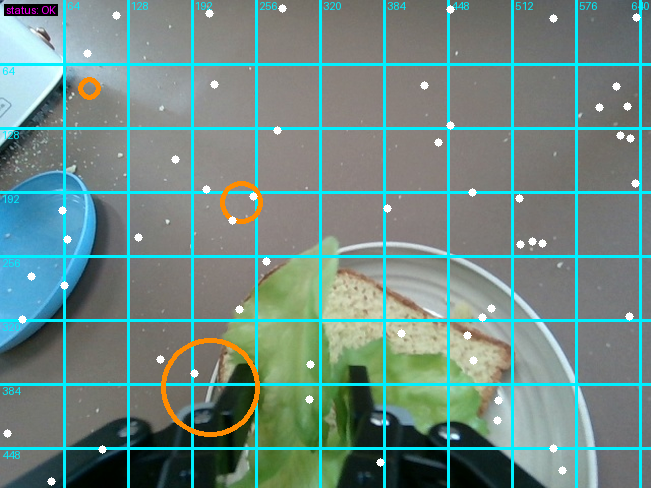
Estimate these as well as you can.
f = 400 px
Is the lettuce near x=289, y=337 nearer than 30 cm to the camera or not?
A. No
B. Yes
B. Yes
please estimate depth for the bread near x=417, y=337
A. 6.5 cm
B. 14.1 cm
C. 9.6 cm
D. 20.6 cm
D. 20.6 cm
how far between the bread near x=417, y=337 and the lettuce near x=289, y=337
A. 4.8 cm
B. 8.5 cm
B. 8.5 cm
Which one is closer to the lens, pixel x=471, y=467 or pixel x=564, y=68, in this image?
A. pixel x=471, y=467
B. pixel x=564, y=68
A. pixel x=471, y=467
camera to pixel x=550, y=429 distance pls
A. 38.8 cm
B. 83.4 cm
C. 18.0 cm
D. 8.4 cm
C. 18.0 cm
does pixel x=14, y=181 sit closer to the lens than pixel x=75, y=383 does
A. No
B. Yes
A. No
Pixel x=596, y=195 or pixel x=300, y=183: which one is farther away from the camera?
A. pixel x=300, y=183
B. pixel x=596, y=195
A. pixel x=300, y=183
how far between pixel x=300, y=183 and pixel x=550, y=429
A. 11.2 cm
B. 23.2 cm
B. 23.2 cm
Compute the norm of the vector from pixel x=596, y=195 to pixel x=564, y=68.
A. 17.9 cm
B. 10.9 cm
B. 10.9 cm
